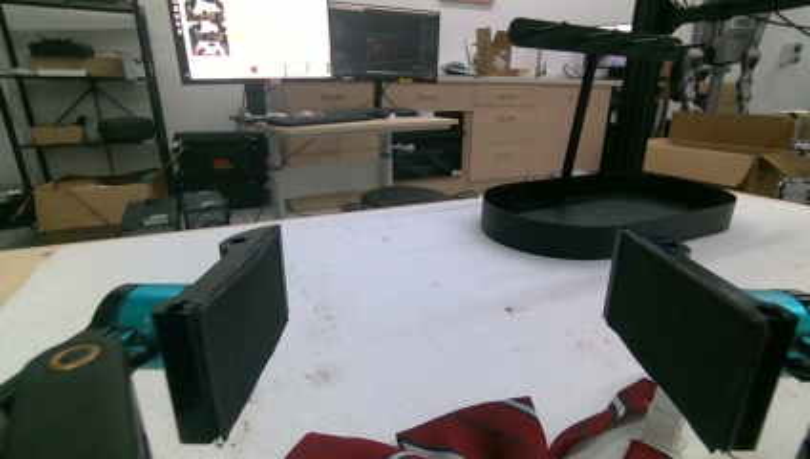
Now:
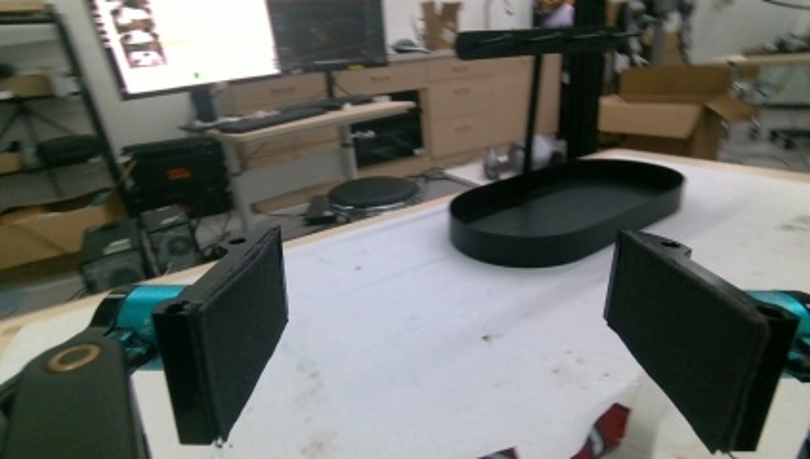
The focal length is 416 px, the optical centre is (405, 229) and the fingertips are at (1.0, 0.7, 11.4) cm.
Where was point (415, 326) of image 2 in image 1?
[437, 291]
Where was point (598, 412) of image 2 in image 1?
[623, 385]
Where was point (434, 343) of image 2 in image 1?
[455, 307]
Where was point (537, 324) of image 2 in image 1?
[564, 304]
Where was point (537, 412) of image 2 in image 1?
[557, 377]
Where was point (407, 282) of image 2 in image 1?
[434, 255]
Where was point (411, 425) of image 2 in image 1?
[422, 371]
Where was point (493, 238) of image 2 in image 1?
[525, 223]
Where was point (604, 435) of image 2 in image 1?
[627, 403]
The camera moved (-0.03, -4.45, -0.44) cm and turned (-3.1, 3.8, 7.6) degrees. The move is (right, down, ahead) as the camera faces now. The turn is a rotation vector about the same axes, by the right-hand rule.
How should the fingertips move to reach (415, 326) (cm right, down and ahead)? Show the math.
Same point in image 1: (437, 291)
Lens distortion: small
With the camera's turn undone = (437, 291) rotated by (3.1, -3.8, -7.6) degrees = (416, 265)
Disparity in y = 265 - 326 = -61 px
Pixels from centre = 265 - 229 = 36 px
Depth = (focal length × move down - pixels from centre × move ahead) / disparity = (416 × (-4.45) - 36 × (-0.44)) / (-61) = (-1851.2 - (-15.84)) / (-61) = -1835.36 / (-61) = 30.1 cm
Right of the camera = (x - centre x) × depth / focal length = (415 - 405) × 30.1 / 416 = 0.7 cm
Down from the camera = (y - centre y) × depth / focal length = (326 - 229) × 30.1 / 416 = 7.0 cm
Offset = (right, down, depth) - fingertips = (0.7, 7.0, 30.1) - (1.0, 0.7, 11.4) = (-0.3, 6.3, 18.7) cm
Is that point where the fingertips would close? no
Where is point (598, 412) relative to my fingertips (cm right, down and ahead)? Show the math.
Same point in image 1: (623, 385)
Lens distortion: small
With the camera's turn undone = (623, 385) rotated by (3.1, -3.8, -7.6) degrees = (602, 329)
Disparity in y = 329 - 412 = -83 px
Pixels from centre = 329 - 229 = 100 px
Depth = (focal length × move down - pixels from centre × move ahead) / disparity = (416 × (-4.45) - 100 × (-0.44)) / (-83) = (-1851.2 - (-44)) / (-83) = -1807.2 / (-83) = 21.8 cm
Right of the camera = (x - centre x) × depth / focal length = (598 - 405) × 21.8 / 416 = 10.1 cm
Down from the camera = (y - centre y) × depth / focal length = (412 - 229) × 21.8 / 416 = 9.6 cm
Offset = (right, down, depth) - fingertips = (10.1, 9.6, 21.8) - (1.0, 0.7, 11.4) = (9.1, 8.9, 10.4) cm
Is that point where the fingertips would close? no
